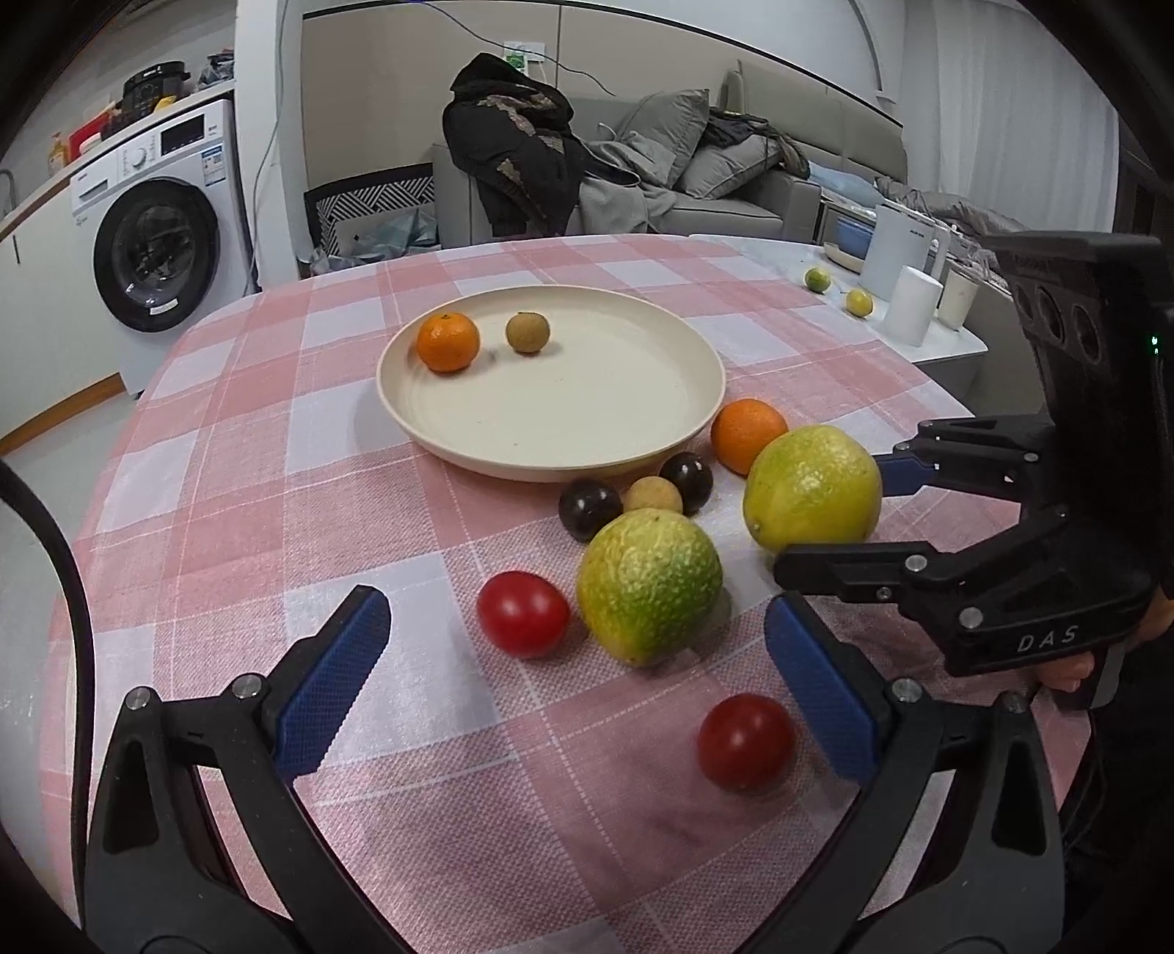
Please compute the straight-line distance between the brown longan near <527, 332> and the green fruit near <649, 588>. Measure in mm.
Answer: Roughly 197 mm
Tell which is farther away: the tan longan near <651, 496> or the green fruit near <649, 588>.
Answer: The tan longan
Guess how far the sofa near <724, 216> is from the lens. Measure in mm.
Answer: Roughly 1271 mm
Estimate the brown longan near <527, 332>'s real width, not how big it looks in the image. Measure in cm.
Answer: Roughly 2.9 cm
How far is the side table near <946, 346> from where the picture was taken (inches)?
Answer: Roughly 25.0 in
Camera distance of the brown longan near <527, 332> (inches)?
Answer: Roughly 10.8 in
